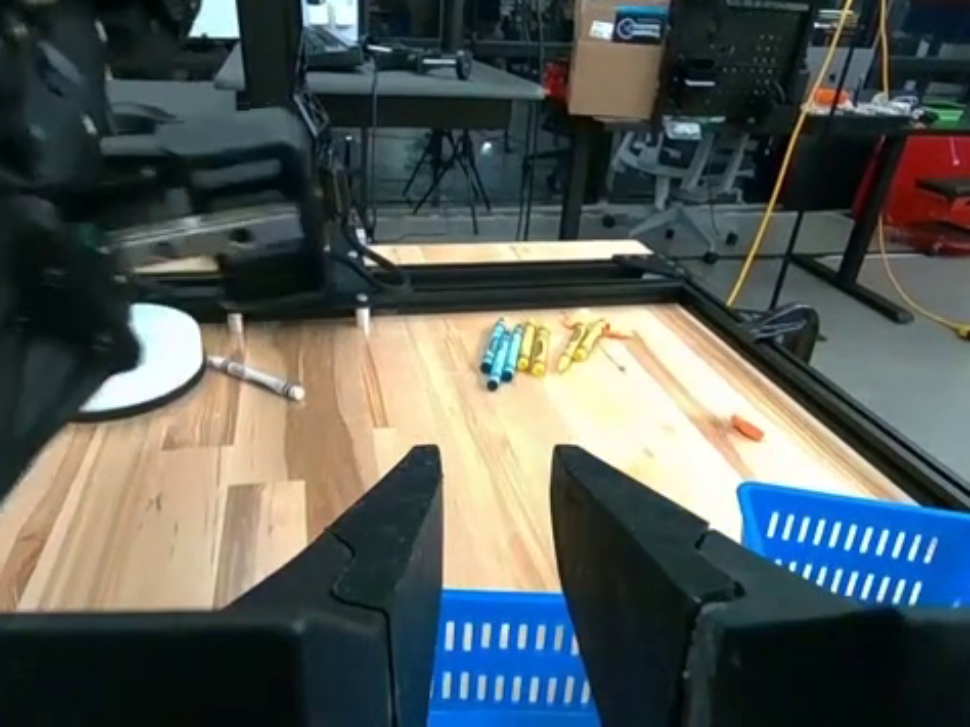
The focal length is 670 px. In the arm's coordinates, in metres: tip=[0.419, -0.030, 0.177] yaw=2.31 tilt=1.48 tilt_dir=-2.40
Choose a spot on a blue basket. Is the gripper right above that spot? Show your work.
Blue basket: pixel (522, 656)
Spot straight below the gripper: below the picture
Error right in the picture ≈ 0.028 m
Error up in the picture ≈ 0.091 m
Picture right, in the arm's axes = (cos(yaw), sin(yaw)) = (cos(2.31), sin(2.31)) = (-0.674, 0.739)
Picture up, in the arm's axes = (-sin(yaw), cos(yaw)) = (-0.739, -0.674)
Move = error right × picture right + error up × picture up = 0.028 × (-0.674, 0.739) + 0.091 × (-0.739, -0.674) = (-0.086, -0.041) m
New position = tip + move = (0.419, -0.030) + (-0.086, -0.041) = (0.333, -0.071) m
Distance to move = √((-0.086)² + (-0.041)²) = 0.095 m
Lined up (within 0.02 m)? 0.095 ≥ 0.02, so no
